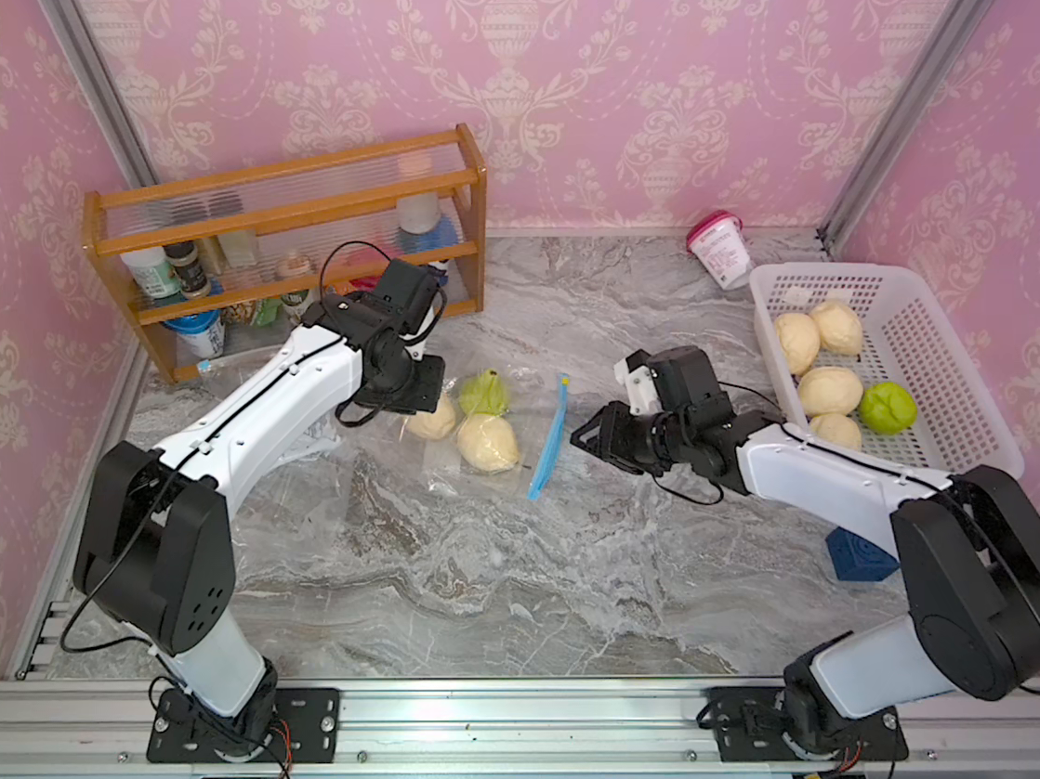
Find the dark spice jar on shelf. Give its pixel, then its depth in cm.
(183, 254), 88.7 cm
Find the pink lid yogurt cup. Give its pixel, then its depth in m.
(716, 237), 1.135 m
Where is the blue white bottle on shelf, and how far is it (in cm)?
(423, 227), 102.0 cm
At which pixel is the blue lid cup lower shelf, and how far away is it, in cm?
(203, 333), 97.7 cm
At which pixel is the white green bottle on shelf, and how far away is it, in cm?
(151, 270), 90.4 cm
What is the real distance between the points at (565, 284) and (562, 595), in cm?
50.5
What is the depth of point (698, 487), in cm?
93.1
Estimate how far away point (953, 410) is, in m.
0.938
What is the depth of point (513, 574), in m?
0.862
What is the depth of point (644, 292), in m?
1.142
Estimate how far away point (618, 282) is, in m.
1.163
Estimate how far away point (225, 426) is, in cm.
49.8
